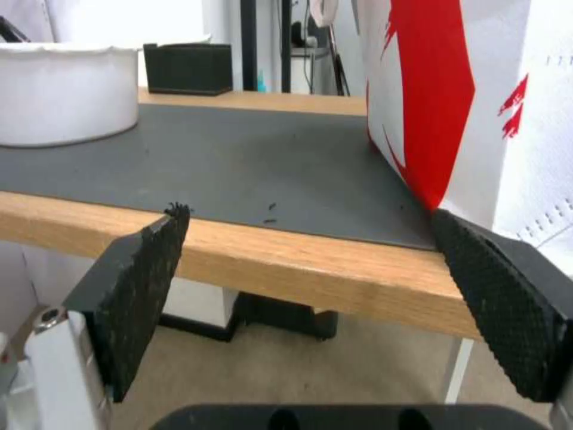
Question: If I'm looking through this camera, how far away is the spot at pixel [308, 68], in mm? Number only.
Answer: 1964

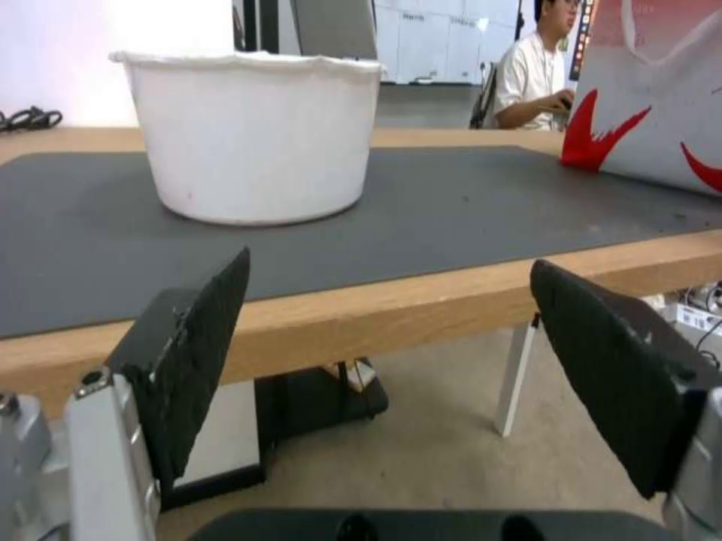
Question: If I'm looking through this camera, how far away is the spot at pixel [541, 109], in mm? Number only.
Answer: 1885

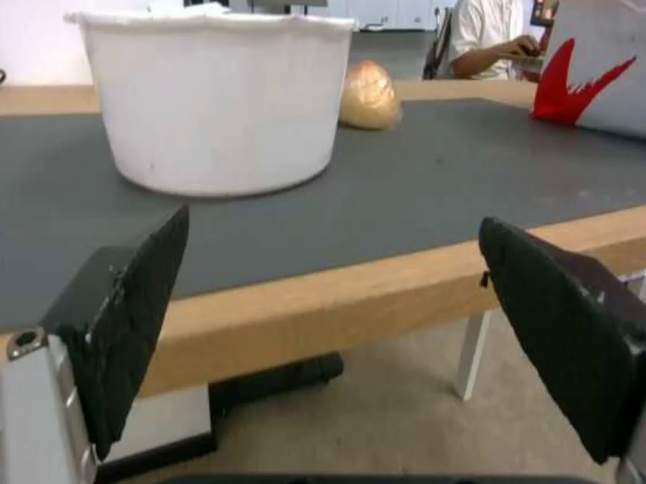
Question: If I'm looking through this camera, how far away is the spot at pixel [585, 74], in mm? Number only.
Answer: 510

